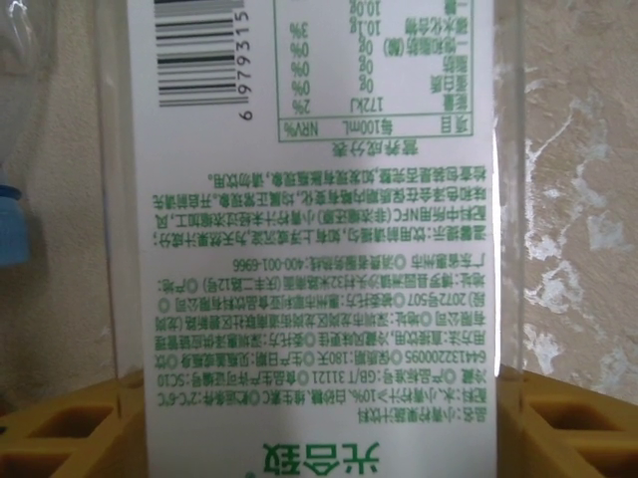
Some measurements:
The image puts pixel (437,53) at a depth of 5.4 cm.
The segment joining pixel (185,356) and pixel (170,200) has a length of 2.3 cm.
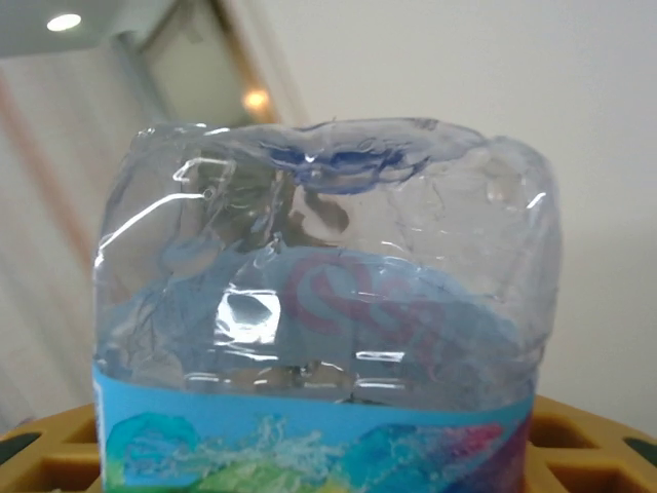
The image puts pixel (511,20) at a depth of 44.7 cm.
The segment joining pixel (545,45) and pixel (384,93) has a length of 21.4 cm.
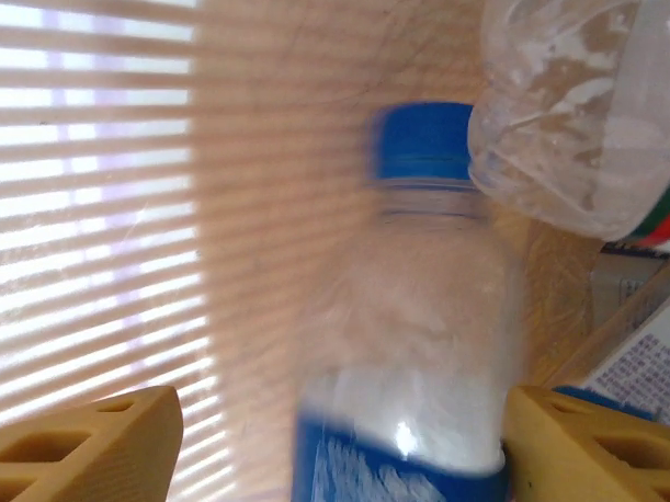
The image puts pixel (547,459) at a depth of 7.6 cm.
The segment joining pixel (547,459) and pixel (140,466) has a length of 7.3 cm.
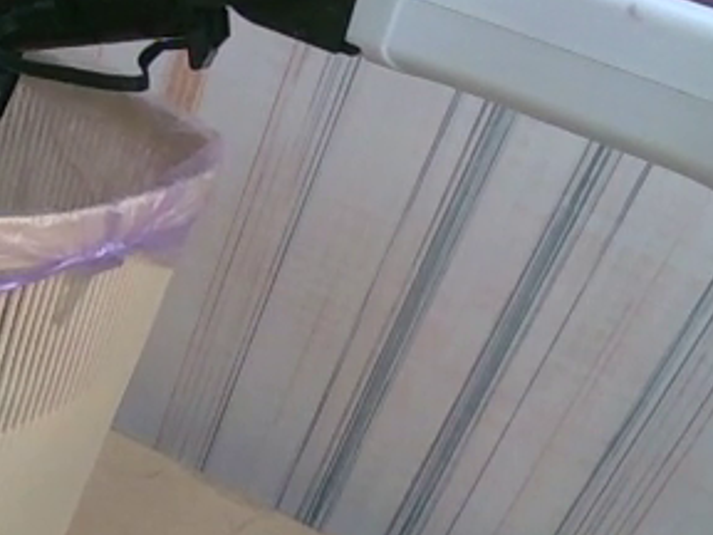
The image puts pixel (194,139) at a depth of 48.9 cm.
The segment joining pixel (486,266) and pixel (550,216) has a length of 5.7 cm.
